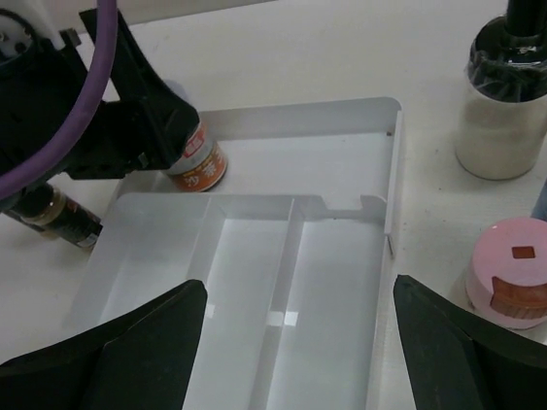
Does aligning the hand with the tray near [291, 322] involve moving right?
no
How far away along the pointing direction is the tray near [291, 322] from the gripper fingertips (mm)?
~62 mm
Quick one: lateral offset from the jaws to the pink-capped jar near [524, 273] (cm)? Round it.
10 cm right
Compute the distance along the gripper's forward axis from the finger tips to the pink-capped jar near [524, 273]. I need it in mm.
~17 mm
